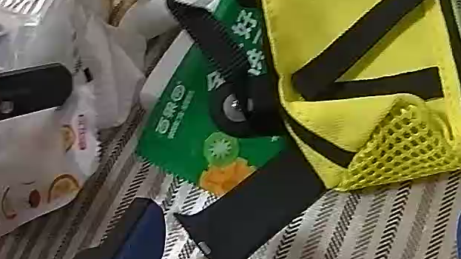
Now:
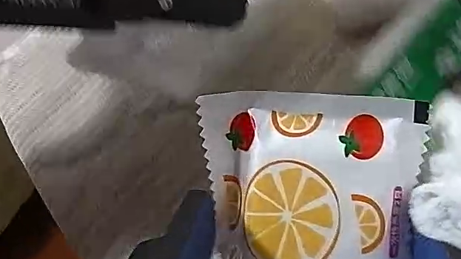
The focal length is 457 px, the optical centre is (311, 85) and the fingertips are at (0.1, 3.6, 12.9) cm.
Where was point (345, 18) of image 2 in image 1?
[134, 37]
